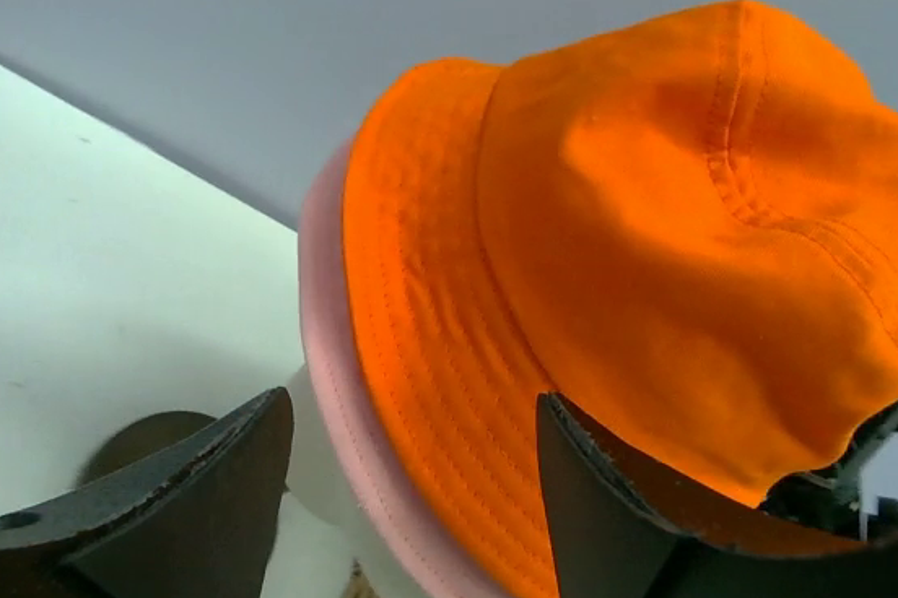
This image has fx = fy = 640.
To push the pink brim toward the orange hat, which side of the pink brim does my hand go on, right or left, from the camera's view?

left

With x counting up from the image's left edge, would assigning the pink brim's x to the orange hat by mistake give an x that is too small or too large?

too small

